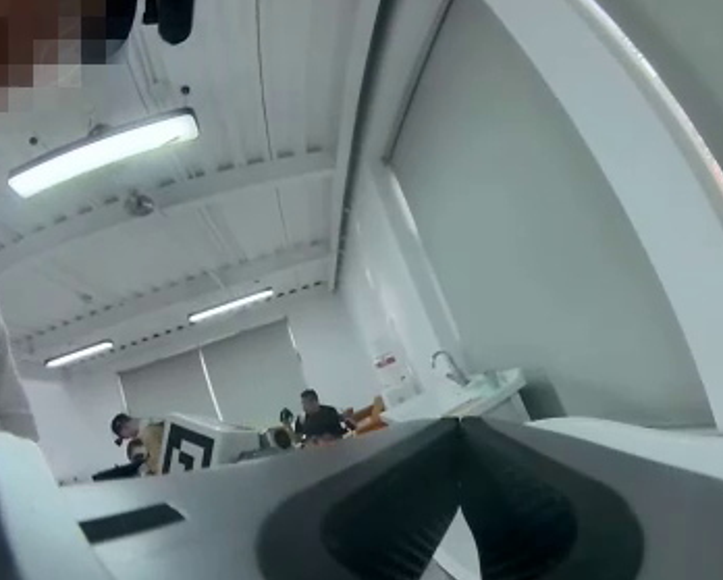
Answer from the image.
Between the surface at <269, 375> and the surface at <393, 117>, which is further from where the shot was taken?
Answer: That would be the surface at <269, 375>.
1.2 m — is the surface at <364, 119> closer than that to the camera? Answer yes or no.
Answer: no
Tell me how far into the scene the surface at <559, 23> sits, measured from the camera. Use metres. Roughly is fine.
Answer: It's about 0.6 m away.
